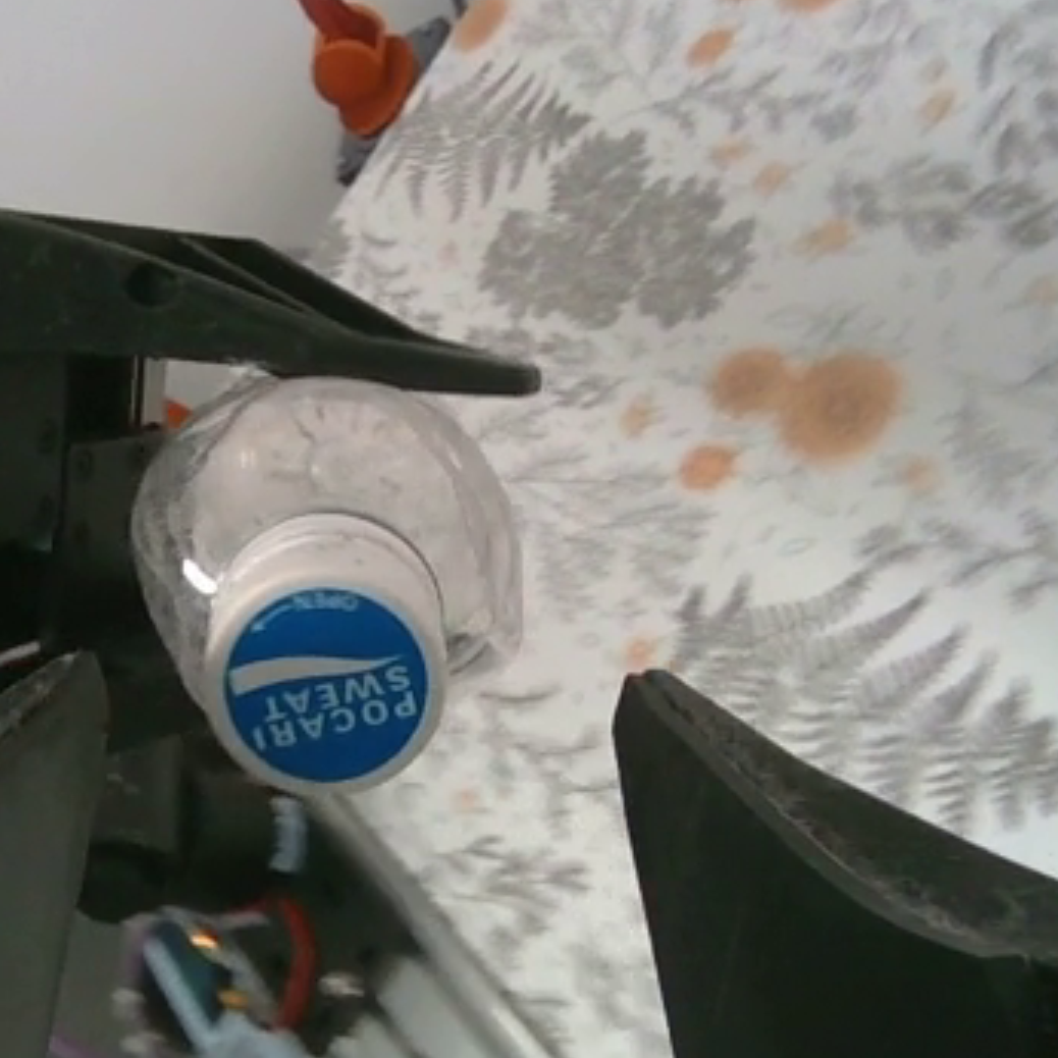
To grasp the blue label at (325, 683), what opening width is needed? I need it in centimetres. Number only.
2.4

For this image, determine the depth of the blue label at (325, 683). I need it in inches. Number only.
5.6

